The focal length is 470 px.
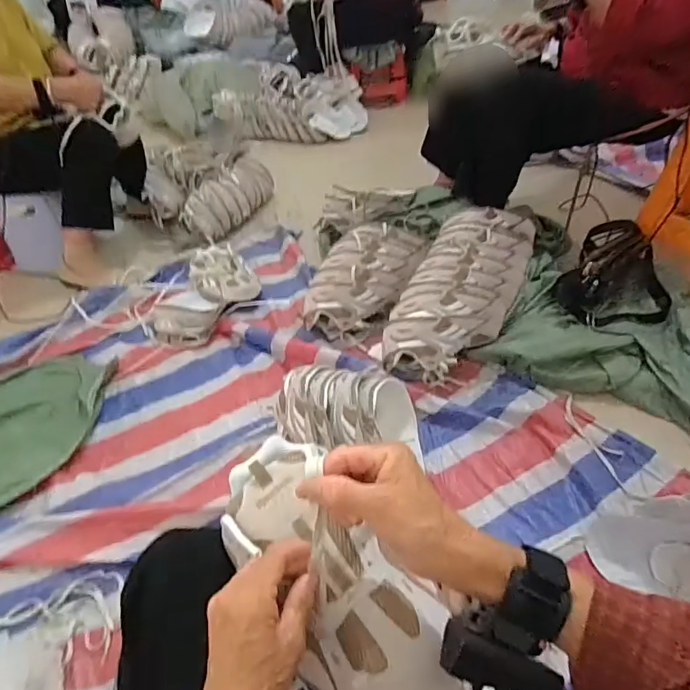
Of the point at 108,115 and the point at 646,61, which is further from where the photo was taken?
the point at 108,115

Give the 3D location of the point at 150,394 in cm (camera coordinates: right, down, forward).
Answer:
(-43.2, 11.0, 105.4)

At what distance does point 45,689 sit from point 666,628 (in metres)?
0.753

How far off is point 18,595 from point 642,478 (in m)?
1.071

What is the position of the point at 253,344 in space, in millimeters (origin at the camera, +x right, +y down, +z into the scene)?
(-215, -2, 1115)

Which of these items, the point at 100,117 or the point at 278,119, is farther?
the point at 278,119

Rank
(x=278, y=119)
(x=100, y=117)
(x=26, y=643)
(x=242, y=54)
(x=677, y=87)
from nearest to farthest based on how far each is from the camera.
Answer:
(x=26, y=643)
(x=677, y=87)
(x=100, y=117)
(x=278, y=119)
(x=242, y=54)

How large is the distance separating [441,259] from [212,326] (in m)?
0.568

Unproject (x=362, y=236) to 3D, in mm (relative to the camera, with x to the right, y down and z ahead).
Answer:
(43, -261, 1146)

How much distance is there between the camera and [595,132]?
1170 millimetres

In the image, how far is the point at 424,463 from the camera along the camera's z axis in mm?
893

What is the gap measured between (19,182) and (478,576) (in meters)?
1.523

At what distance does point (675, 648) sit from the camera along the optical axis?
0.832 ft

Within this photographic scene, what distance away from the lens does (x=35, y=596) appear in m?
0.773

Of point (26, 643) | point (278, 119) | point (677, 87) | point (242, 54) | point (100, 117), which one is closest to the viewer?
point (26, 643)

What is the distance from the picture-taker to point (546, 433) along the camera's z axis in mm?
895

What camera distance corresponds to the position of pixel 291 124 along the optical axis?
1893 mm

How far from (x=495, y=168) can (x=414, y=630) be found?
1.171m

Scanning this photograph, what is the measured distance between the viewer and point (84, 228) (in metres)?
1.341

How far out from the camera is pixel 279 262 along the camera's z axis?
1.365 meters

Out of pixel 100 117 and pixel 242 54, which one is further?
pixel 242 54

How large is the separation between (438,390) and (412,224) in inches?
20.42

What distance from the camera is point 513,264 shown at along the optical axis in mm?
1111
